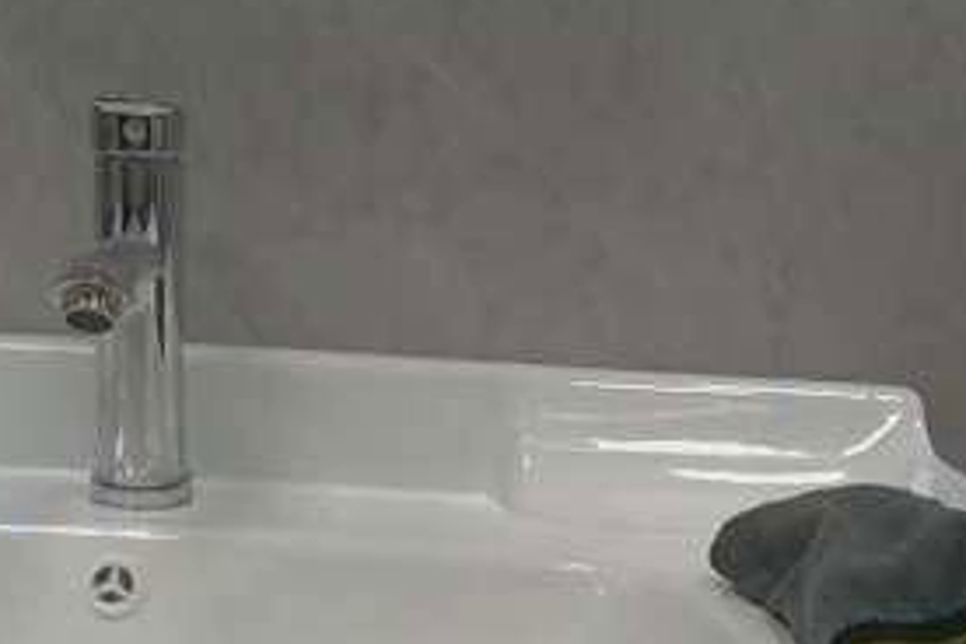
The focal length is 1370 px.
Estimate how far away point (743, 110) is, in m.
0.720
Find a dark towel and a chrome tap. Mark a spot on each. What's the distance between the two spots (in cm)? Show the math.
Dark towel: pixel (890, 586), depth ≈ 48.7 cm
Chrome tap: pixel (113, 292), depth ≈ 55.0 cm
Difference in the image plane ≈ 31.5 cm
Depth difference = 55.0 - 48.7 = 6.3 cm
Straight-line distance = √(difference in the image plane² + depth difference²) = √(31.5² + 6.3²) = 32.1 cm
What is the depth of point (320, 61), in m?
0.704
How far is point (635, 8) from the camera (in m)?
0.705
